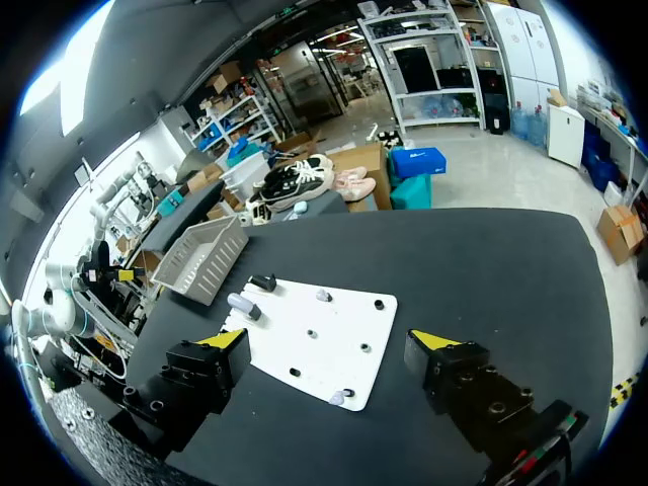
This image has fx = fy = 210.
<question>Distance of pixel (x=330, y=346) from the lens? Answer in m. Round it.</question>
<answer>The depth is 0.26 meters.</answer>
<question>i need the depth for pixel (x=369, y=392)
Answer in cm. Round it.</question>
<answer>That's 21 centimeters.</answer>
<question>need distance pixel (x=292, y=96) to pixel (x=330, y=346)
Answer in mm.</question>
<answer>Close to 4161 millimeters.</answer>
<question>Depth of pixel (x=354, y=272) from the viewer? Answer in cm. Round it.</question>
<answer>The camera is 34 centimeters from pixel (x=354, y=272).</answer>
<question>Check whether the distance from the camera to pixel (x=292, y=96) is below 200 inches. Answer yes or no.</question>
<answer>yes</answer>
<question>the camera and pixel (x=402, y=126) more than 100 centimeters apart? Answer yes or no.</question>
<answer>yes</answer>
